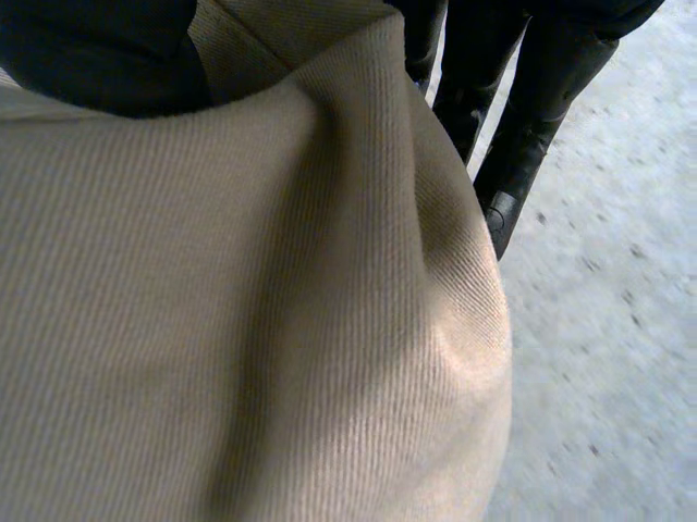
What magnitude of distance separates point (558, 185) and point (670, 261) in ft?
0.470

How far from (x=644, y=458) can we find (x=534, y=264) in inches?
8.18

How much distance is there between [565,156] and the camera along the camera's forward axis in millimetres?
521

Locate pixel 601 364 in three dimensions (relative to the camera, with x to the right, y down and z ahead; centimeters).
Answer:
(26.0, 10.9, 43.0)

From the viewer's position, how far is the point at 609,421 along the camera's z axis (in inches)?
16.18

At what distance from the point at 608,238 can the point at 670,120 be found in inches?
7.66

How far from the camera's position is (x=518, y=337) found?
44.5 centimetres

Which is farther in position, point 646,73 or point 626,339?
point 646,73

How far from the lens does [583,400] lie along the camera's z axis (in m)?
0.419

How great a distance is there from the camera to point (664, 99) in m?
0.543

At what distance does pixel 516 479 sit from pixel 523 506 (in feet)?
0.074

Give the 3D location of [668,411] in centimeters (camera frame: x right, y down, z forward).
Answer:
(31.3, 14.9, 41.1)

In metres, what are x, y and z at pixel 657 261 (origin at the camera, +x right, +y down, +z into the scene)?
(0.342, 0.004, 0.466)

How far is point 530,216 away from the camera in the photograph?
0.494m

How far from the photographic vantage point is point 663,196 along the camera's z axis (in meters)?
0.494

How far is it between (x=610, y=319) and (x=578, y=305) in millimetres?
33

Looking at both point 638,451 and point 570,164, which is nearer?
point 638,451

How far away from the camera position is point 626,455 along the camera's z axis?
40.0 centimetres

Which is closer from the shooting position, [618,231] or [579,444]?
[579,444]

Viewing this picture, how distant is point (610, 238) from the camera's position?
478 mm
